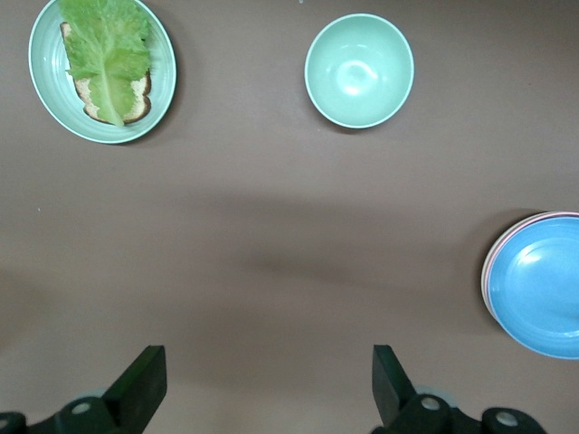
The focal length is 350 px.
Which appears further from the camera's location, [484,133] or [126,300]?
[126,300]

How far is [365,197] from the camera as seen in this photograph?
20.25 inches

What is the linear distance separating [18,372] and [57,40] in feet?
1.775

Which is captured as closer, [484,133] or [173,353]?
[484,133]

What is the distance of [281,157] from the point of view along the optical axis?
50.6 centimetres

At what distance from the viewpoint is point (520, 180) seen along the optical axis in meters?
0.501

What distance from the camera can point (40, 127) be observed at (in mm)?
507

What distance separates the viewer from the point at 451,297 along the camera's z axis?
0.543 meters

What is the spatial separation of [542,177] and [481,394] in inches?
14.27

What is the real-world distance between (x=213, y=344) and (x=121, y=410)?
485mm

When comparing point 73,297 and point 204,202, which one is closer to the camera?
point 204,202

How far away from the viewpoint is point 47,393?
0.604 meters

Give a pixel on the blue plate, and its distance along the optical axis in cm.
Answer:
(544, 285), 52.5 cm

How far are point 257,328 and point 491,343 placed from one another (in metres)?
0.377

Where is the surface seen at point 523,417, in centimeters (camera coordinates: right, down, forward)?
(6.2, 5.3, 9.4)

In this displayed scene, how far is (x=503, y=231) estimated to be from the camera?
0.518 meters

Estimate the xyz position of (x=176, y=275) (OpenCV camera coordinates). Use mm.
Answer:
(-181, 85, 548)

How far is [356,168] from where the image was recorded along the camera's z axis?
1.660ft
